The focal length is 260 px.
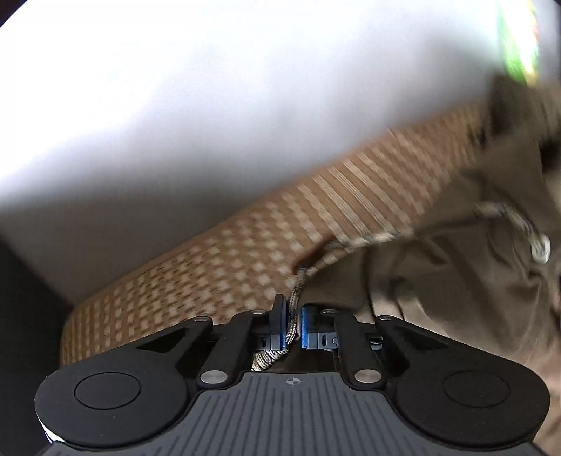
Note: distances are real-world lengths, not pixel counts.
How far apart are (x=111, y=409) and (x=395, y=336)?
8.5 cm

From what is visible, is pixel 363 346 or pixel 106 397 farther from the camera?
pixel 363 346

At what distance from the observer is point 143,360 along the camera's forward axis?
62 millimetres

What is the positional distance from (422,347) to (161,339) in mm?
90

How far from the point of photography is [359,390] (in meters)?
0.06

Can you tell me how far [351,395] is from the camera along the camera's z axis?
0.05m

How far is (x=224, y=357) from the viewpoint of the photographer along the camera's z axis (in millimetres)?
69

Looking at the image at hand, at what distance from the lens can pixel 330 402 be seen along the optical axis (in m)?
0.05

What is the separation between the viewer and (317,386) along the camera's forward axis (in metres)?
0.06

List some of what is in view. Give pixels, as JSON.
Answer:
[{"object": "woven mat", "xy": [224, 259]}, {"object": "olive-brown garment", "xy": [466, 266]}]

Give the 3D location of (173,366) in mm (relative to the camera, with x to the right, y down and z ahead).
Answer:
(-32, 35, 62)

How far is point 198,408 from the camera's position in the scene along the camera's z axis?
48mm

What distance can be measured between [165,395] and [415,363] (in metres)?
0.07

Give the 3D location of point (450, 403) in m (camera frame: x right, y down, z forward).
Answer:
(0.038, 0.038, 0.044)

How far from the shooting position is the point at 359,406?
49 mm
